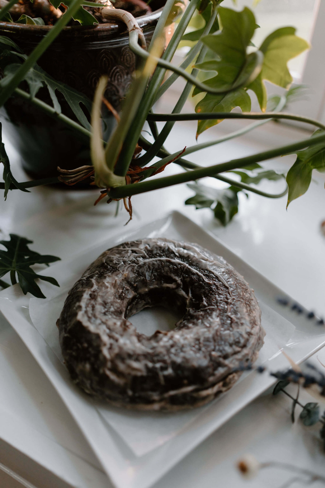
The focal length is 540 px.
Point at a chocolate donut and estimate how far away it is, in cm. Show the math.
Location: (160, 354)
Edge pixels: (60, 333), (260, 318)
Apparent size = √((260 − 60)² + (333 − 318)²) = 201 px
Real size ≈ 12.2 cm
Depth = focal length × real size / apparent size = 540 × 12.2 / 201 = 32.8 cm
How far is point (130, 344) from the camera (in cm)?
31.9
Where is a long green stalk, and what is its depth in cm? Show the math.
Location: (180, 102)
Edge pixels: (144, 165), (216, 11)
Apparent size = √((216 − 144)² + (165 − 11)²) = 170 px
Real size ≈ 11.5 cm
Depth = focal length × real size / apparent size = 540 × 11.5 / 170 = 36.5 cm
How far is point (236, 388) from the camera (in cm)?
32.7
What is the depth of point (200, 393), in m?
0.310
